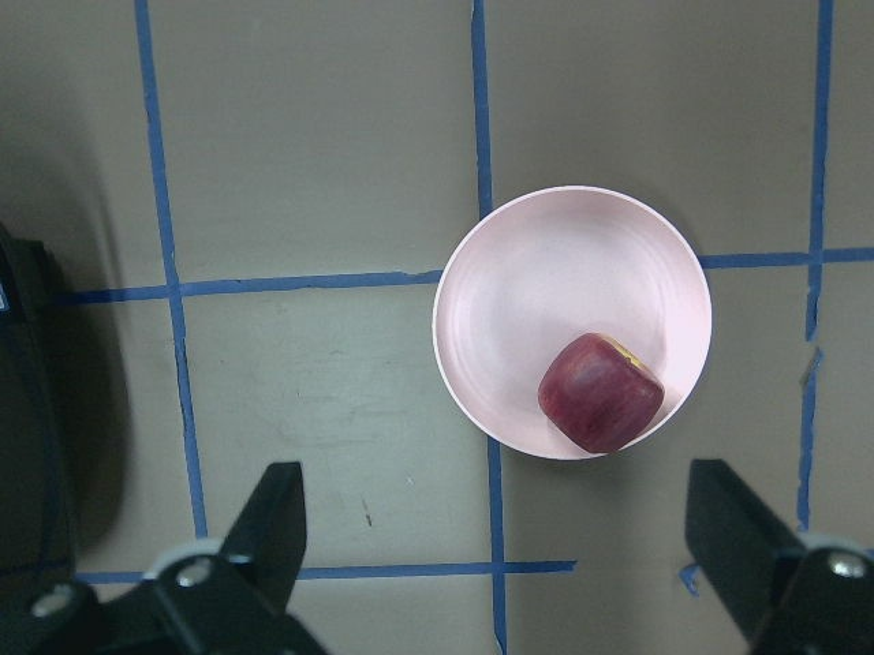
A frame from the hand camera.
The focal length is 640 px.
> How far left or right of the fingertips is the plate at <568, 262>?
right 6.9 cm
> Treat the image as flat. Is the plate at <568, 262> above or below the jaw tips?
above
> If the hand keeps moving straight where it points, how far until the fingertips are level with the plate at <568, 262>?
31.5 cm
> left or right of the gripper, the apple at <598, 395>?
right
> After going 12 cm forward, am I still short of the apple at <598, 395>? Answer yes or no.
yes
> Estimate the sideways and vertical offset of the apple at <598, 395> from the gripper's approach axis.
right 7.8 cm; down 5.6 cm
